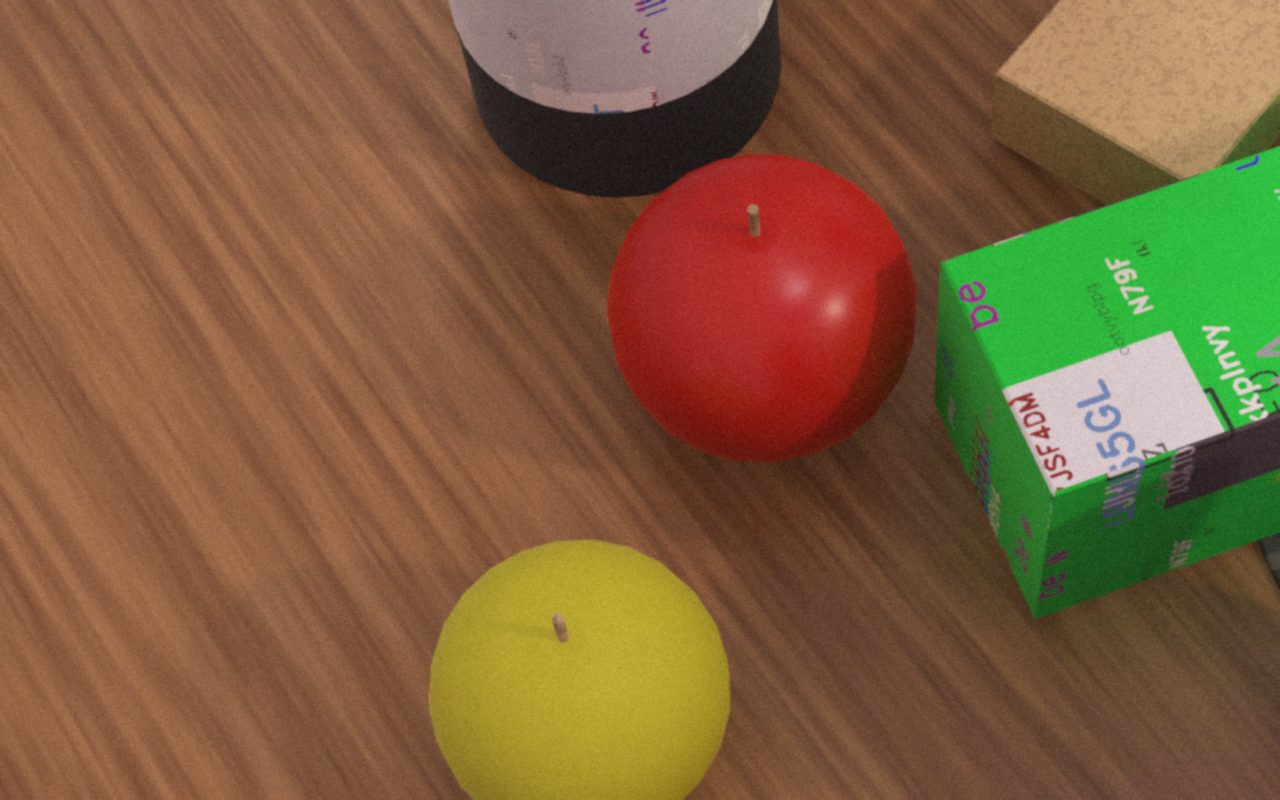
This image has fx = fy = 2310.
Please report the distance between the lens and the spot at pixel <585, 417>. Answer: 0.604 m
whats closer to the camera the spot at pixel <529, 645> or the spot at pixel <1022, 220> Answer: the spot at pixel <529, 645>
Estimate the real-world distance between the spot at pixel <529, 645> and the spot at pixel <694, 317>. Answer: 0.089 m
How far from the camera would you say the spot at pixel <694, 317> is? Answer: 0.540 m
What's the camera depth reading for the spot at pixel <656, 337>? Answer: 0.547 m
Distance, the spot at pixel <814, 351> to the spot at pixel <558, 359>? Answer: 0.097 m
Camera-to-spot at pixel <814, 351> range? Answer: 0.539 m
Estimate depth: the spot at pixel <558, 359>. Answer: 0.613 m
